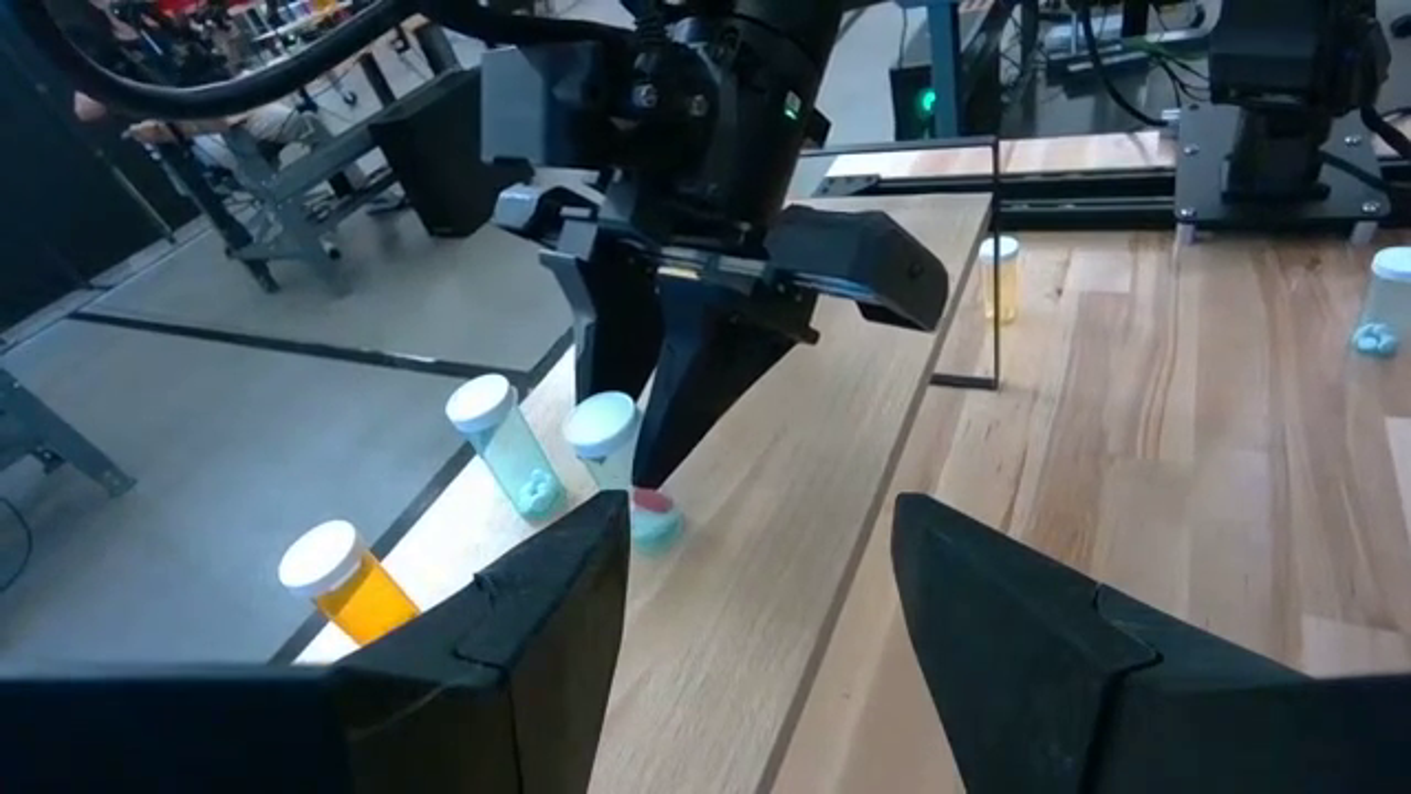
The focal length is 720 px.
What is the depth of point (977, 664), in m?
0.082
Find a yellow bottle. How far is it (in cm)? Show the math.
Position in the image: (331, 570)
Endpoints: (319, 607), (377, 561)
Apparent span = √((377 - 319)² + (607 - 561)²) = 74 px
True span ≈ 2.3 cm
Depth = focal length × true span / apparent span = 720 × 2.3 / 74 = 22.4 cm
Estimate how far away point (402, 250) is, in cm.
324.3
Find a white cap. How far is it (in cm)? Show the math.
Position in the image: (600, 426)
Endpoints: (572, 447), (633, 400)
Apparent span = √((633 - 572)² + (447 - 400)²) = 77 px
True span ≈ 2.6 cm
Depth = focal length × true span / apparent span = 720 × 2.6 / 77 = 24.3 cm
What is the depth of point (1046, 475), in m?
0.431
